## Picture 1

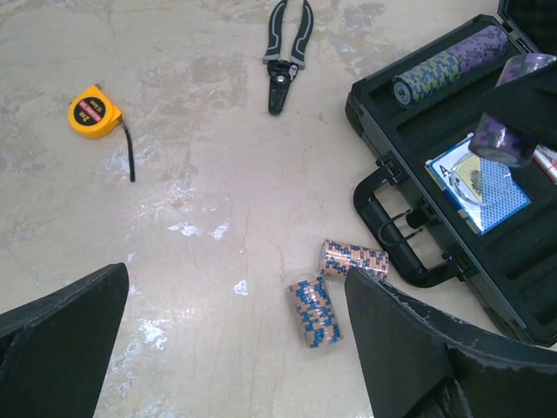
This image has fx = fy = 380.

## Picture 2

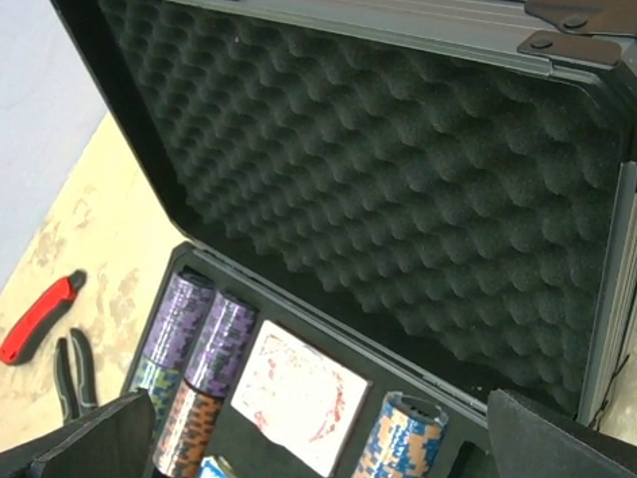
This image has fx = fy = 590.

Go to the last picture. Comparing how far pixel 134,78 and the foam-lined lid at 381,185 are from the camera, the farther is pixel 134,78.
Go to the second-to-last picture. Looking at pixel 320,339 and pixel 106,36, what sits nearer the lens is pixel 320,339.
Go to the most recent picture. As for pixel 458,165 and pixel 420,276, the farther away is pixel 420,276.
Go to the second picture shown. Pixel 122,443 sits 123 mm from the camera.
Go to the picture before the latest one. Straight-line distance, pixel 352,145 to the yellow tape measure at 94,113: 322 mm.
